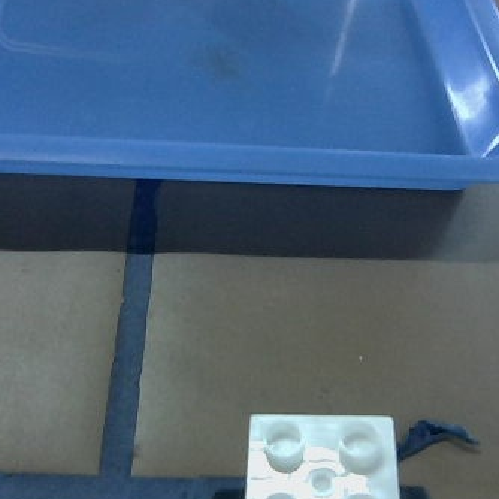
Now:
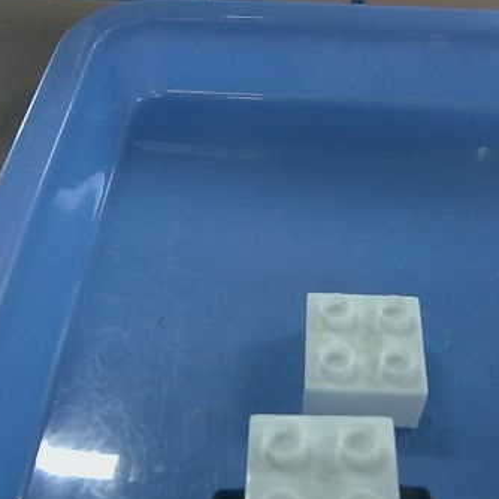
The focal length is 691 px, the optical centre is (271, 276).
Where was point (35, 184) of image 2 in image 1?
out of view
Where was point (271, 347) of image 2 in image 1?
out of view
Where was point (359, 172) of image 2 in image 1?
out of view
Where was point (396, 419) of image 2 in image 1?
out of view
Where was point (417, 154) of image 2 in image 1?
out of view
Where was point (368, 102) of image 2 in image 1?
out of view
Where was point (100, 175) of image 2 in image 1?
out of view
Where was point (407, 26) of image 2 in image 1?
out of view
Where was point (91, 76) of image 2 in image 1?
out of view
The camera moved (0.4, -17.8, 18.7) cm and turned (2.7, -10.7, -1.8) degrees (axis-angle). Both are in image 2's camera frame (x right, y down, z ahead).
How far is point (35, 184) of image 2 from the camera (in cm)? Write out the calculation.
Match in image 1: out of view, so can't triangulate
Depth by eye ~ 21.5 cm
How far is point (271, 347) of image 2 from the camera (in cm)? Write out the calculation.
Match in image 1: out of view, so can't triangulate
Depth by eye ~ 21.1 cm
